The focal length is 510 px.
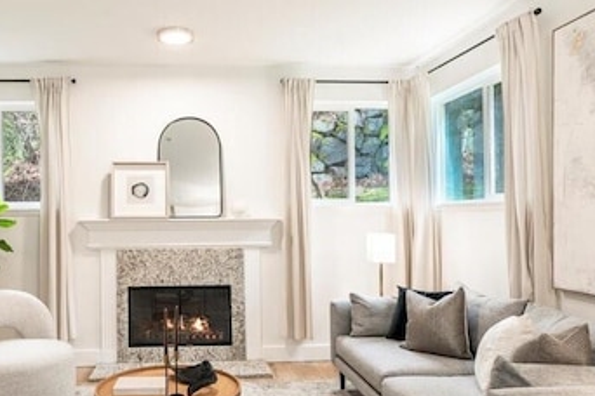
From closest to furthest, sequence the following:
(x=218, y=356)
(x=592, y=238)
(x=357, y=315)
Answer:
(x=592, y=238)
(x=357, y=315)
(x=218, y=356)

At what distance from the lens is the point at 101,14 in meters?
3.46

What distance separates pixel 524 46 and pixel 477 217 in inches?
51.4

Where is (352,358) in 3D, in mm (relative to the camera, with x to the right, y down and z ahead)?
(352, 1102, 3493)

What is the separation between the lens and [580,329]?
2.40 meters

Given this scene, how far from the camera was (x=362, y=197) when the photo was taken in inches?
203

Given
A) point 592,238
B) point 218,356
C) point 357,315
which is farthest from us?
point 218,356

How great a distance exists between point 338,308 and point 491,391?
2002mm

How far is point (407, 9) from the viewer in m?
3.85

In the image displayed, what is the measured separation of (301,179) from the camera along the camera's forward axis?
475 cm

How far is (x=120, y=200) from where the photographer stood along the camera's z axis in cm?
444

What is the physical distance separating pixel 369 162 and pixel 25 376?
3639 mm

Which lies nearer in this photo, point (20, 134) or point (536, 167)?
point (536, 167)

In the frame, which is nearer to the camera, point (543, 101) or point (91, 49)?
point (543, 101)

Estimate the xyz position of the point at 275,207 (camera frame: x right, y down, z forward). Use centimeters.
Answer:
(-23, 10, 488)

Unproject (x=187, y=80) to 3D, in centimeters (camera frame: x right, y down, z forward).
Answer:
(-106, -111, 475)

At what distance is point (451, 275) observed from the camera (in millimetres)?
4635

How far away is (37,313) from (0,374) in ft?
2.23

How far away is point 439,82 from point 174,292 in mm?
3009

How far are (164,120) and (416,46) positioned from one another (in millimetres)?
2303

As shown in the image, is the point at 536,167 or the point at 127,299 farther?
the point at 127,299

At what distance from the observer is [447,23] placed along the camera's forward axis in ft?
13.7

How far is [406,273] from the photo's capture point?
195 inches
